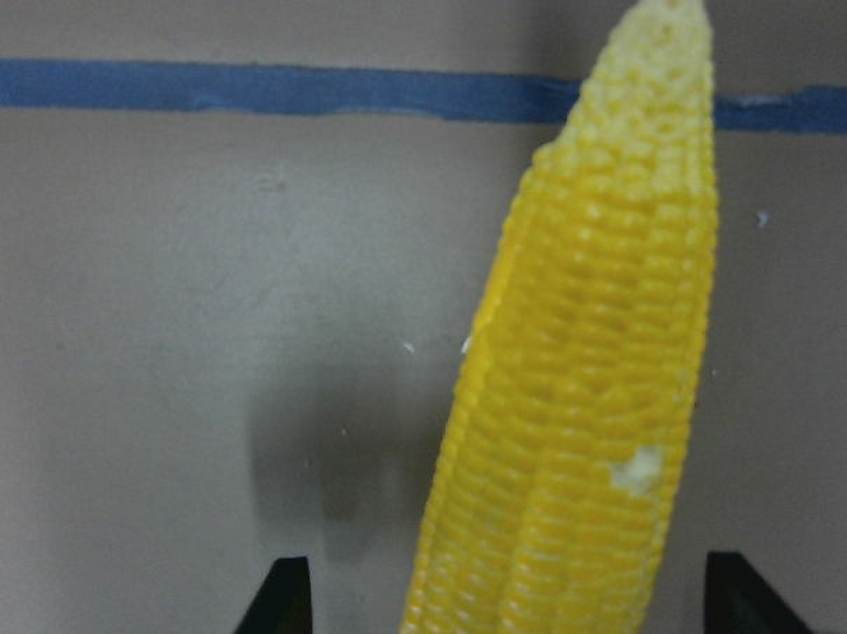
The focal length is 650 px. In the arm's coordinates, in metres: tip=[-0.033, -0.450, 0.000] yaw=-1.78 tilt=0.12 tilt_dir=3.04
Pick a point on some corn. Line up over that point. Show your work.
Corn: at (557, 469)
Where the gripper would land: (502, 570)
Offset right in the image ~ 0.008 m
Offset up in the image ~ 0.040 m
Image right, in the arm's axes = (cos(yaw), sin(yaw)) = (cos(-1.78), sin(-1.78)) = (-0.208, -0.978)
Image up, in the arm's axes = (-sin(yaw), cos(yaw)) = (0.978, -0.208)
Move = offset right * image right + offset up * image up = 0.008 * (-0.208, -0.978) + 0.040 * (0.978, -0.208) = (0.037, -0.016) m
Goal = tip + move = (-0.033, -0.450) + (0.037, -0.016) = (0.004, -0.466) m
Length of the move = sqrt(0.037**2 + (-0.016)**2) = 0.040 m
Lined up before moving (within 0.02 m)? 0.040 >= 0.02, so no
